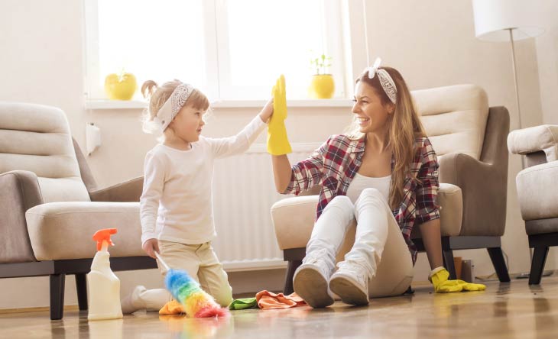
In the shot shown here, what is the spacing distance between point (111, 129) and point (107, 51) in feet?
1.56

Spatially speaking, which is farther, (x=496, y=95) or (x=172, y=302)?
(x=496, y=95)

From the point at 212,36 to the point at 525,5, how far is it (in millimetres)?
1615

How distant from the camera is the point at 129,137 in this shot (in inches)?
137

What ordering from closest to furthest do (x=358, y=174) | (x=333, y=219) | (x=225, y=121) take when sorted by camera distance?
(x=333, y=219)
(x=358, y=174)
(x=225, y=121)

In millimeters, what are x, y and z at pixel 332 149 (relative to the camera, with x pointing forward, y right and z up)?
(2232, 168, 64)

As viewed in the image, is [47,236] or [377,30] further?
[377,30]

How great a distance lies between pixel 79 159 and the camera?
3.14m

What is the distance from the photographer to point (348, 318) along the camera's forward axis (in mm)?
1318

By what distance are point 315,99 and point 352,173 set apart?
5.16ft

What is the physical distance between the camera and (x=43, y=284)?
3.32 m

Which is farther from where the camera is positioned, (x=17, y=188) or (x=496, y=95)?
(x=496, y=95)

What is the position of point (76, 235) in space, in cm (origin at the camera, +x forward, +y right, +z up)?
(230, -66, -22)

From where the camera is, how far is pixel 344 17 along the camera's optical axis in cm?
390

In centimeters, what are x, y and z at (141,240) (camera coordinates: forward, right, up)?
(249, -49, -25)

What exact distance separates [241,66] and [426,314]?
275 centimetres

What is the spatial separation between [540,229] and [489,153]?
0.65 meters

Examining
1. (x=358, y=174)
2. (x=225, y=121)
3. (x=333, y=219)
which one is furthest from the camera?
(x=225, y=121)

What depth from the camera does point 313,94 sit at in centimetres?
379

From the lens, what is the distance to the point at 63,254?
7.48 feet

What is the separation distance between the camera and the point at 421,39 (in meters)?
3.90

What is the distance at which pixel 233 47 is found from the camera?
12.6ft

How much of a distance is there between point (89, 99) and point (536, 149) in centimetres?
215
